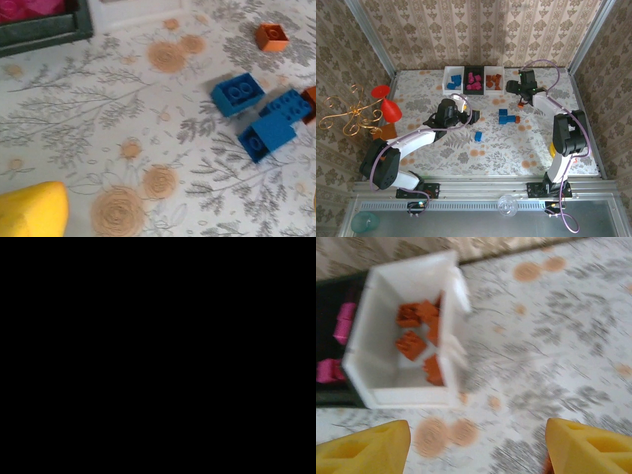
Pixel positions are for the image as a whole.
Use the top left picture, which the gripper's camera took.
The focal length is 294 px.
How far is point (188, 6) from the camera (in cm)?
34.4
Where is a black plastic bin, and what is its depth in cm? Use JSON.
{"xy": [17, 38], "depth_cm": 25.4}
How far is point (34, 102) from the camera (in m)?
0.261
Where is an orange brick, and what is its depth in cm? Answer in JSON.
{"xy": [271, 37], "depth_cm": 37.5}
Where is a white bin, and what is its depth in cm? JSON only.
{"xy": [146, 10], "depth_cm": 31.7}
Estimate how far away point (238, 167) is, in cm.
28.0
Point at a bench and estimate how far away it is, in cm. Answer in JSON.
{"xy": [55, 123], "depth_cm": 25.6}
